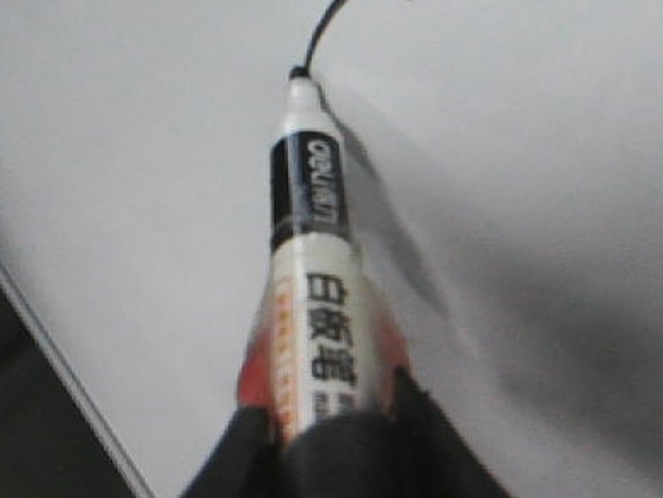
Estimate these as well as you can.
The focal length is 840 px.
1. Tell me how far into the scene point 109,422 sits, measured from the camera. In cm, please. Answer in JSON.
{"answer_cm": 41.1}
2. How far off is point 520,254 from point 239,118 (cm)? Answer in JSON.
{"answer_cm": 8.9}
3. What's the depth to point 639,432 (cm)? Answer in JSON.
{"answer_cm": 15.0}
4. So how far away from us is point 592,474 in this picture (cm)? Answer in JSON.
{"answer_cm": 16.2}
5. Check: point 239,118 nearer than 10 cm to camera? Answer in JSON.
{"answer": false}
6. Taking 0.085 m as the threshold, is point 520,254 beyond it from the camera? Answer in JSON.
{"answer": true}
